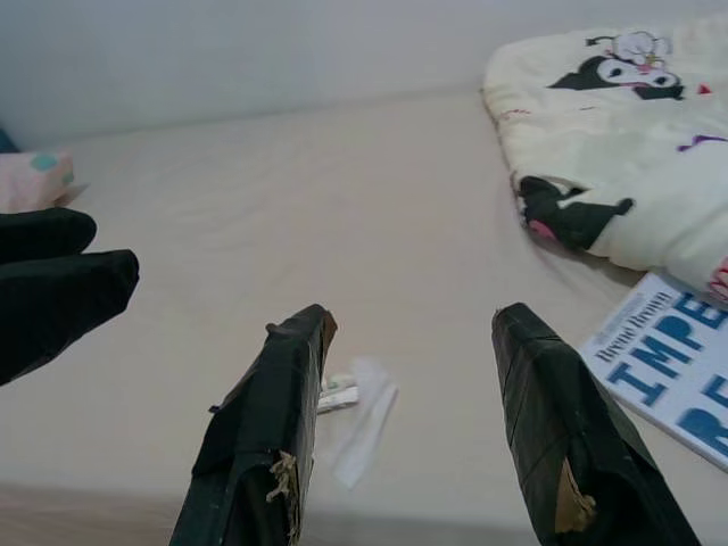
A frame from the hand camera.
What's the range from the camera to the wrapper near (362, 415)? I need it in inches.
Answer:
17.6
What's the distance to the point at (554, 99) from the camera position? I need it in inches.
Answer:
29.4
depth from camera for the point at (640, 121)
I need it in inches.
Answer:
25.2
Is the point at (615, 393) less than 7 in from the camera?
Answer:
No.
Does the gap between the lens and the point at (677, 438) exceed 6.1 in?
Answer:
Yes.
At what distance from the camera does the point at (100, 520) appear? I need it in inches.
Answer:
18.8
What's the depth of the point at (196, 482) in this frame? I need it in inches.
Answer:
2.4
